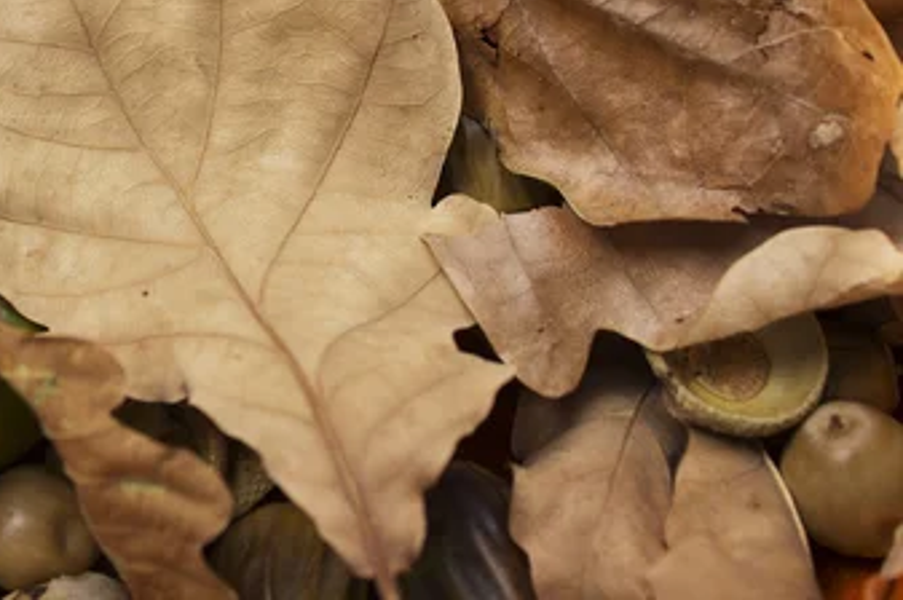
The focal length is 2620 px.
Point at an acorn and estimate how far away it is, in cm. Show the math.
Position in the image: (748, 379)
Endpoints: (665, 395), (829, 362)
Size in pixels = sqrt((829 - 665)^2 + (395 - 362)^2) = 167 px
Actual size ≈ 1.8 cm
Depth = focal length * actual size / size in pixels = 2620 * 1.8 / 167 = 28.2 cm
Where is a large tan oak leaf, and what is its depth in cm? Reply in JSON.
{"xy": [215, 175], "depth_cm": 28.0}
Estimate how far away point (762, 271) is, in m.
0.26
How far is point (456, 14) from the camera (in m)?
0.29
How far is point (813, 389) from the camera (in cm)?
27.6
